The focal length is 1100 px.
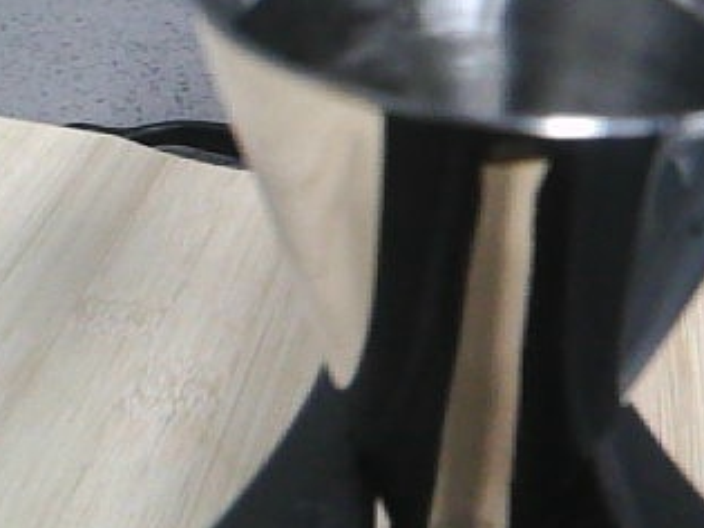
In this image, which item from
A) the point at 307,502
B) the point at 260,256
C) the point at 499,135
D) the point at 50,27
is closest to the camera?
the point at 499,135

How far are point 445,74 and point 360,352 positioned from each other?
1.24 inches

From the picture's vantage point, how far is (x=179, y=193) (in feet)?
1.007

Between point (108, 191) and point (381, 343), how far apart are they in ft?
0.786

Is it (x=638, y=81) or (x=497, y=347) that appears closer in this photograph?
(x=497, y=347)

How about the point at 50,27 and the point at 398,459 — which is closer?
the point at 398,459

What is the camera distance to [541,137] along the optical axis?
0.060 m

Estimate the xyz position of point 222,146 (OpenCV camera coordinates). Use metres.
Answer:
(-0.040, -0.036, 0.344)

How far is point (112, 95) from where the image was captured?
378mm

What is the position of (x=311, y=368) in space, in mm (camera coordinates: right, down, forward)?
(-9, 23, 259)

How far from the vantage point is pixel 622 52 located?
9.8cm

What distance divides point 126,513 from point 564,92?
158 mm

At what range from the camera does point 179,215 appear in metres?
0.299

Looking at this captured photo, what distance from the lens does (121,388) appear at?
25.3 centimetres

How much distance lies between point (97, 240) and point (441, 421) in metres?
0.222

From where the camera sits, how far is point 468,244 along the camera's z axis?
0.220 feet

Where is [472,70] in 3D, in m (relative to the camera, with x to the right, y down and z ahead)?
(0.011, -0.018, 0.100)

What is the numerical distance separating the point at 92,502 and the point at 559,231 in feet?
0.599

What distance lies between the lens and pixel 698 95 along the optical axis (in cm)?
9.4

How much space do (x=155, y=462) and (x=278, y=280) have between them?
6.0 cm

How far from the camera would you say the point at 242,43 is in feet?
0.233

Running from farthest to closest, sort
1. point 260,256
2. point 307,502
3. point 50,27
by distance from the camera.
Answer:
point 50,27 → point 260,256 → point 307,502
